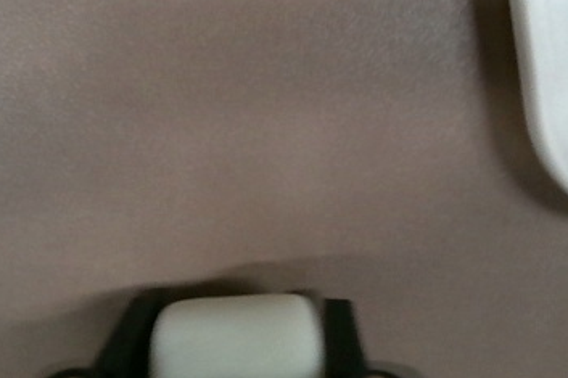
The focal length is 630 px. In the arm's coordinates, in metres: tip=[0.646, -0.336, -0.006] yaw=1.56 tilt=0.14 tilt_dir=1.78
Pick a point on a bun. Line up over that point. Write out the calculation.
Bun: pixel (237, 364)
Going straight down, the gripper lands at: (239, 356)
Error right in the image: about -0.002 m
Error up in the image: about 0.016 m
Image right, in the arm's axes = (cos(yaw), sin(yaw)) = (cos(1.56), sin(1.56)) = (0.011, 1.000)
Image up, in the arm's axes = (-sin(yaw), cos(yaw)) = (-1.000, 0.011)
Move = error right * image right + error up * image up = -0.002 * (0.011, 1.000) + 0.016 * (-1.000, 0.011) = (-0.016, -0.002) m
Target = tip + move = (0.646, -0.336) + (-0.016, -0.002) = (0.630, -0.338) m
Distance to move = sqrt((-0.016)^2 + (-0.002)^2) = 0.016 m
Lined up before moving (within 0.02 m)? 0.016 < 0.02, so yes
